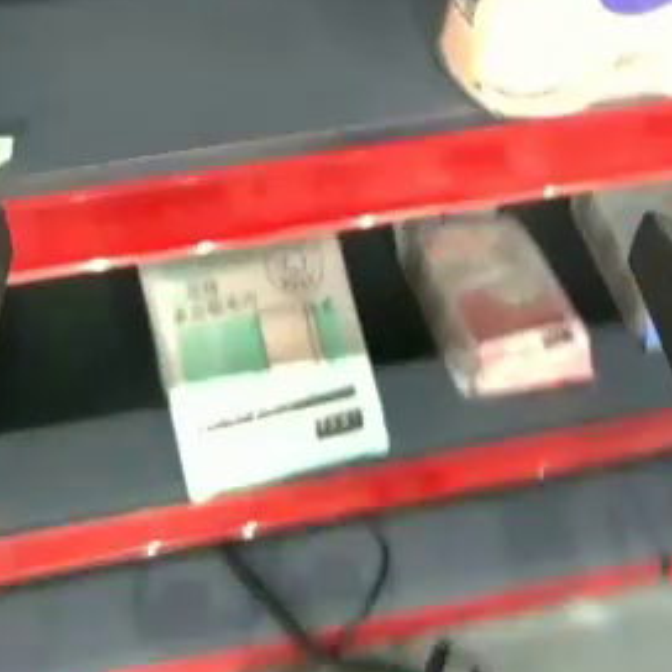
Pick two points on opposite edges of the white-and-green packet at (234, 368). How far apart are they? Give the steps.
True size ≈ 17.1 cm
Endpoints: (164, 385), (361, 339)
Size in the image = √((361 − 164)² + (385 − 339)²) = 202 px
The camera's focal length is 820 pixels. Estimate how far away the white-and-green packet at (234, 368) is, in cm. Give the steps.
Depth = focal length × true size ÷ size in the image = 820 × 17.1 ÷ 202 = 69.4 cm
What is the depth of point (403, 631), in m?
1.055
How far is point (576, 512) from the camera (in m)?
1.093
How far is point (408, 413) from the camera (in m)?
0.732
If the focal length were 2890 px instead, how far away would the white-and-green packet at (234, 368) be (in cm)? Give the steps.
Depth = focal length × true size ÷ size in the image = 2890 × 17.1 ÷ 202 = 244.6 cm
